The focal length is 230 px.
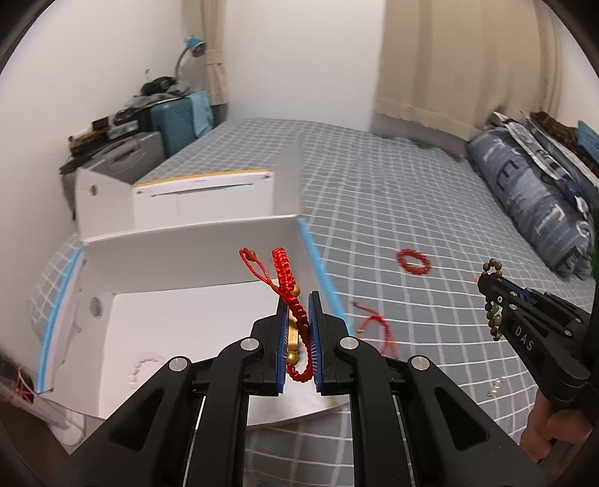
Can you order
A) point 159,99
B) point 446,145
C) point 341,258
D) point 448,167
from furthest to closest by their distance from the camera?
point 446,145
point 448,167
point 159,99
point 341,258

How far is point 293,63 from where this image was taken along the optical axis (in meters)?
0.938

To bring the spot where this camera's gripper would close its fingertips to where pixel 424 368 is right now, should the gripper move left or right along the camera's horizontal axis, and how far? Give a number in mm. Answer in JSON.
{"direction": "right", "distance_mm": 41}

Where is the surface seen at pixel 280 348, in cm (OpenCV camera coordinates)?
(-0.6, 3.8, 7.8)

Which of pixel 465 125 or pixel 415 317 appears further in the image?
pixel 465 125

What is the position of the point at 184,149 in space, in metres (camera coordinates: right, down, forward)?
(-0.505, -0.430, 0.879)

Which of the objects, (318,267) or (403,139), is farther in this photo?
(403,139)

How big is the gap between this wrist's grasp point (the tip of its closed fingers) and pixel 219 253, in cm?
21.3

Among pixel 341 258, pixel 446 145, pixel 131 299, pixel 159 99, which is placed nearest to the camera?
pixel 131 299

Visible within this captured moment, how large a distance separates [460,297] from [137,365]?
55.7 cm

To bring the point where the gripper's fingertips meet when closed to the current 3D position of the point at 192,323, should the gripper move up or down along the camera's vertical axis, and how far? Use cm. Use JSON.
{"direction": "down", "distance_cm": 7.8}

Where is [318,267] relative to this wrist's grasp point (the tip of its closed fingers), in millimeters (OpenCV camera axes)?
(22, -11, 113)

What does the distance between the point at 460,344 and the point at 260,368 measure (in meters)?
0.371

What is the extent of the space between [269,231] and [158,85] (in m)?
1.062

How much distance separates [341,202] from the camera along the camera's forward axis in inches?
24.13

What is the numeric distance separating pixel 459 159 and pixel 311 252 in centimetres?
126.8

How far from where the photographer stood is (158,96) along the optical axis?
76.8 centimetres

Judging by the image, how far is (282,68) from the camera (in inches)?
38.04

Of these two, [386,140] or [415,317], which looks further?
[386,140]

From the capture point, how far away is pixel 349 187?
69.8 centimetres

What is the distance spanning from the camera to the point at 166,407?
0.142ft

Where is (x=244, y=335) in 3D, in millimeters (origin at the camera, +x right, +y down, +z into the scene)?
(-73, 123, 294)

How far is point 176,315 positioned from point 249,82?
4.166ft

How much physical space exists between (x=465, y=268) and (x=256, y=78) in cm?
130.4

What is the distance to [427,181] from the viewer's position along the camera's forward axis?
0.809 meters

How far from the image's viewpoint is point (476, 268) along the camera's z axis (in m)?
0.425

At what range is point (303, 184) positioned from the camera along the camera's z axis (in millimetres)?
685
